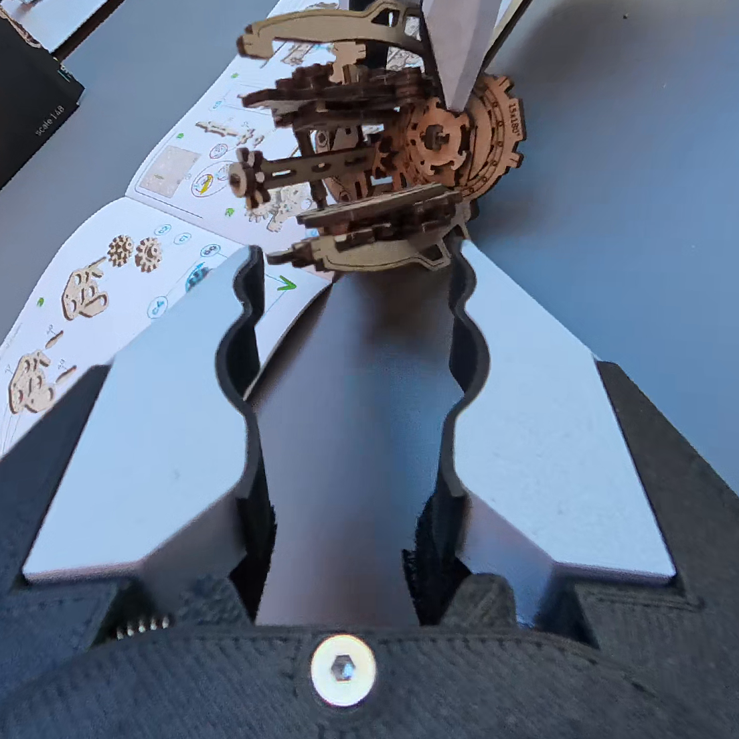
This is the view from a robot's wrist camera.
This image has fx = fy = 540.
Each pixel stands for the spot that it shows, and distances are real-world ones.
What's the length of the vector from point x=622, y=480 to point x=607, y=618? 2.0 cm.
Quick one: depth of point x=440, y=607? 14.6 cm.
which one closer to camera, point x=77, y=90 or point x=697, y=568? Point x=697, y=568.
